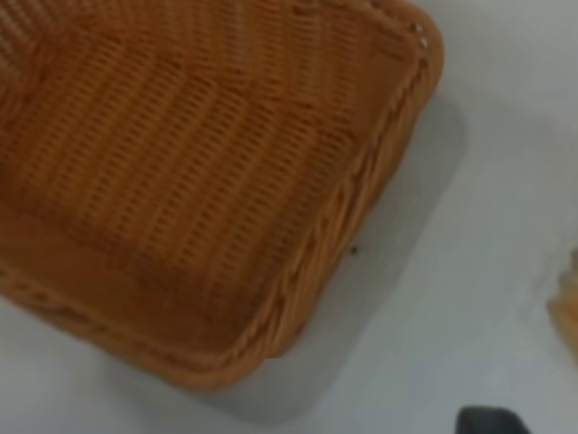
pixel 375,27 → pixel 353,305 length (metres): 0.141
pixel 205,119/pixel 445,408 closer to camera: pixel 445,408
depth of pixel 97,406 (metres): 0.483
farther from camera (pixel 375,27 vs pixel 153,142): pixel 153,142
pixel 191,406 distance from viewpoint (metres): 0.469
